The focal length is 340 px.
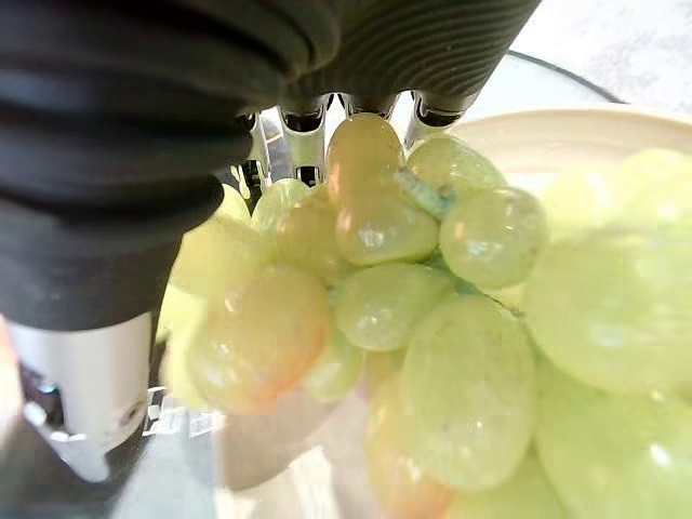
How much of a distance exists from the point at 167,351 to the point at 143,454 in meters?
0.099

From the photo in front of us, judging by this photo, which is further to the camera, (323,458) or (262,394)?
(323,458)

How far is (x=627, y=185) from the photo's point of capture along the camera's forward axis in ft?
0.271

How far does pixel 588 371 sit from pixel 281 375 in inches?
2.71

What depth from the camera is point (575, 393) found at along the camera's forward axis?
7.7 centimetres

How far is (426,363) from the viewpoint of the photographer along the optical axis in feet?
0.266

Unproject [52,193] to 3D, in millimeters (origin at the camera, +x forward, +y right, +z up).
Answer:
(46, -37, 11)

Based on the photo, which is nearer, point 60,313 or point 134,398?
point 60,313

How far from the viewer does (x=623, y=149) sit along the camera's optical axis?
6.12 inches

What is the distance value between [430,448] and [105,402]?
0.073 metres

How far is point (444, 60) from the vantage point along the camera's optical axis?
7.7 cm

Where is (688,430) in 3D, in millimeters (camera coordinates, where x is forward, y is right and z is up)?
(63, 67, -29)

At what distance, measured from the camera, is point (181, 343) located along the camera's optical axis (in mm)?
86

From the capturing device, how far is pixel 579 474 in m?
0.072

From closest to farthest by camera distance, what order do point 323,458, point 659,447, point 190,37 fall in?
1. point 190,37
2. point 659,447
3. point 323,458

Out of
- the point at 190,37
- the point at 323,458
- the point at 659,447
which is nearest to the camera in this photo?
the point at 190,37

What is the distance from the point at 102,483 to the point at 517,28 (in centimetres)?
21.2

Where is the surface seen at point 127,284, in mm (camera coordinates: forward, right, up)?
(60, -36, -1)

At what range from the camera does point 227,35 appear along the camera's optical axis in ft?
0.139

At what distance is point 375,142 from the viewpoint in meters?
0.092

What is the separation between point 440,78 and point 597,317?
0.066 meters

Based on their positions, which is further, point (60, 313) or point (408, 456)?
point (408, 456)

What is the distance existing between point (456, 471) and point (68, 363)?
8.2 centimetres
